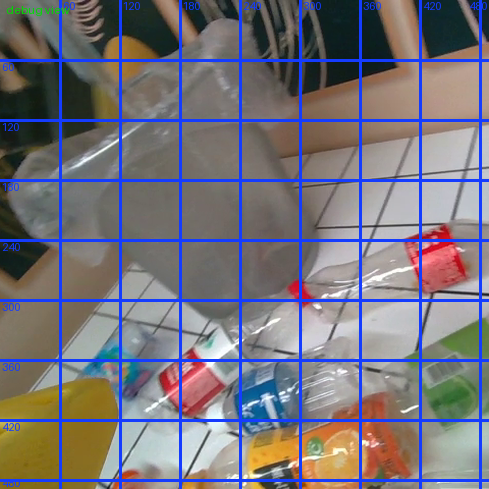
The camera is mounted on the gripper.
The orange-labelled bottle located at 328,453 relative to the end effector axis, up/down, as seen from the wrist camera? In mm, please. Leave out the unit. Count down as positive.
+200
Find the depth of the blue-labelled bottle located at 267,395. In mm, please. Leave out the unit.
360
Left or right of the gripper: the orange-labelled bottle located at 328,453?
right
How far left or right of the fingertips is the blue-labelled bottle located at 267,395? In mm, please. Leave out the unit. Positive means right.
-34
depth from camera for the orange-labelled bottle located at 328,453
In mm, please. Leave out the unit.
301
